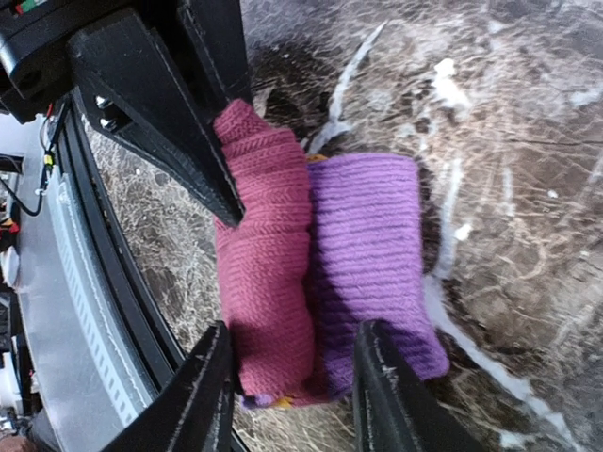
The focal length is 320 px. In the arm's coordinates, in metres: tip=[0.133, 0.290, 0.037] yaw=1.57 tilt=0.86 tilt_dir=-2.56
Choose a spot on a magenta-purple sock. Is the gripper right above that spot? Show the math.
Magenta-purple sock: at (365, 259)
Going straight down, the gripper lands at: (300, 339)
Gap right in the image ≈ 0.012 m
Gap up in the image ≈ 0.021 m
Image right, in the arm's axes = (cos(yaw), sin(yaw)) = (cos(1.57), sin(1.57)) = (0.001, 1.000)
Image up, in the arm's axes = (-sin(yaw), cos(yaw)) = (-1.000, 0.001)
Move = gap right * image right + gap up * image up = 0.012 * (0.001, 1.000) + 0.021 * (-1.000, 0.001) = (-0.021, 0.012) m
Target = tip + move = (0.133, 0.290) + (-0.021, 0.012) = (0.112, 0.302) m
Distance to move = sqrt((-0.021)^2 + 0.012^2) = 0.024 m
Lined up (within 0.02 m)? 0.024 >= 0.02, so no
